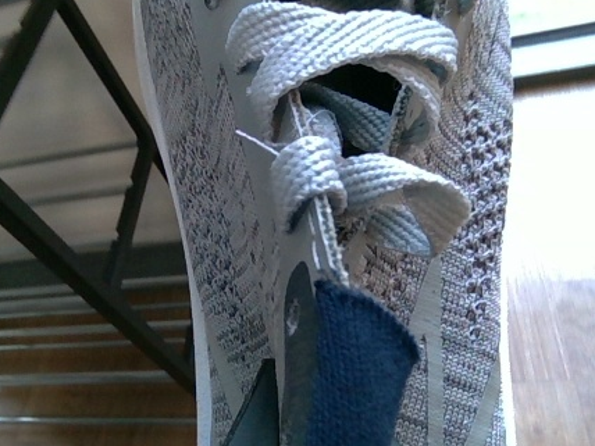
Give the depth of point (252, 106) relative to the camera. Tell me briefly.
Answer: Point (252, 106) appears at a camera distance of 9 centimeters.
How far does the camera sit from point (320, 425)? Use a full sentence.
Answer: From the viewpoint of this photo, point (320, 425) is 6 centimeters away.
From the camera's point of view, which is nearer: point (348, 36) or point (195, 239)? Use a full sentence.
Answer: Of point (348, 36) and point (195, 239), the lower depth value goes to point (348, 36).
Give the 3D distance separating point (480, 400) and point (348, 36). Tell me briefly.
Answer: distance from point (480, 400) to point (348, 36) is roughly 7 centimeters
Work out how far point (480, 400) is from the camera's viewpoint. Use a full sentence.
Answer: The distance between the camera and point (480, 400) comes out to 11 centimeters.
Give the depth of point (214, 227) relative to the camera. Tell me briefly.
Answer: The distance between the lens and point (214, 227) is 12 centimeters.
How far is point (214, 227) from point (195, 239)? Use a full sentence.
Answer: The segment joining point (214, 227) and point (195, 239) has a length of 1 centimeter.
